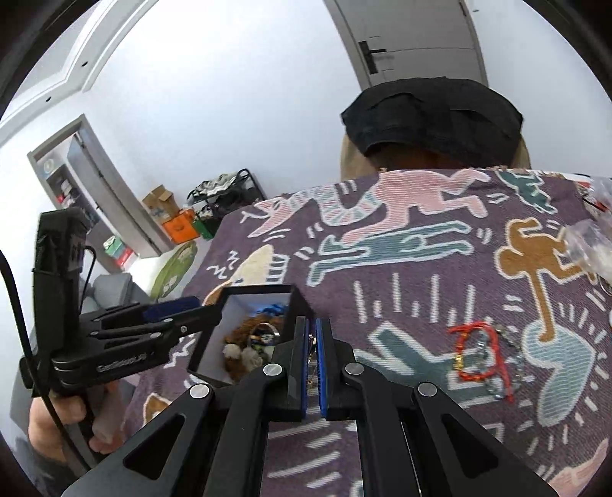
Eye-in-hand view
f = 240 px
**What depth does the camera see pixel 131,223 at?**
About 221.1 cm.

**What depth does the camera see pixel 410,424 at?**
About 6.1 cm.

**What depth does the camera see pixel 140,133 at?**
About 158.4 cm.

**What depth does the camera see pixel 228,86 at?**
About 126.1 cm.

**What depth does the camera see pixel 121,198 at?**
About 197.1 cm.

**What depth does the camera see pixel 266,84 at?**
About 124.2 cm.

